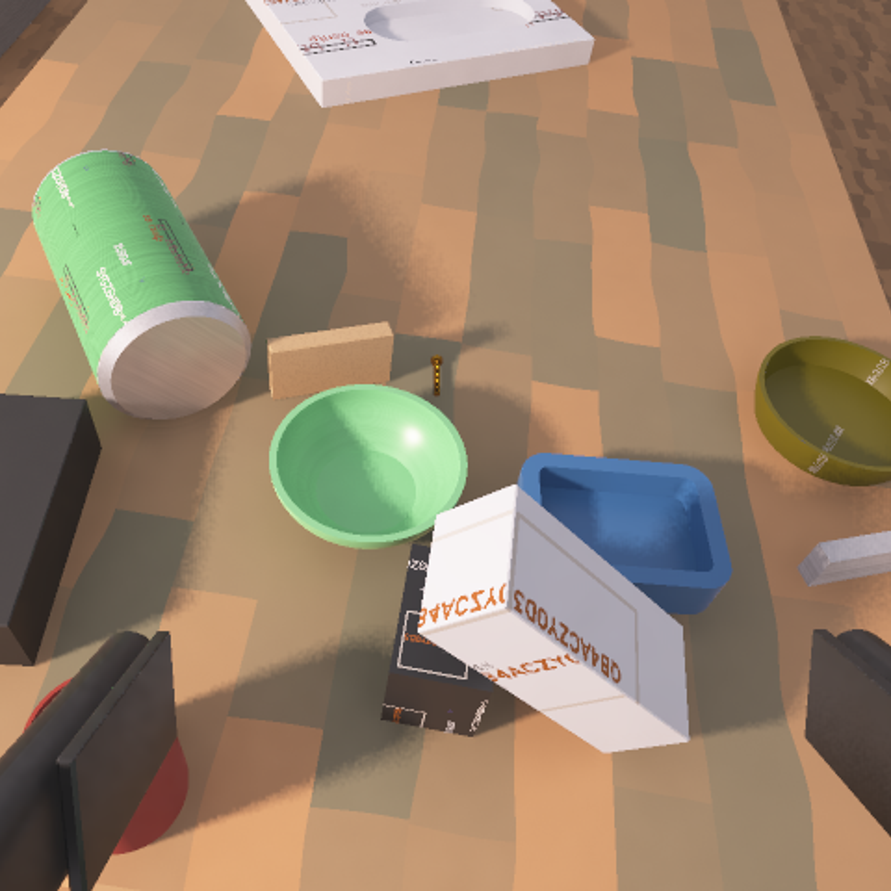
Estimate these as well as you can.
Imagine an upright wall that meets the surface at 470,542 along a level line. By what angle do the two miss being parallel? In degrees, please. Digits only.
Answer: 42
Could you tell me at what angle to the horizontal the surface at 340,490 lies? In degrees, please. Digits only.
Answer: 0
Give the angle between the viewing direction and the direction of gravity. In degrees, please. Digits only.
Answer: 39
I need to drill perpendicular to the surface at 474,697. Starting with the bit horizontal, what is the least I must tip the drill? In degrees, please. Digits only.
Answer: 1
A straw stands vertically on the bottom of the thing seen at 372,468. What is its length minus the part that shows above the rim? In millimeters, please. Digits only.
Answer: 22
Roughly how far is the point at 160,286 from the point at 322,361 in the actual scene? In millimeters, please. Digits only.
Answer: 79
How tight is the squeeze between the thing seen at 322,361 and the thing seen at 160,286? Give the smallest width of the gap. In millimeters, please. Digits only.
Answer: 7
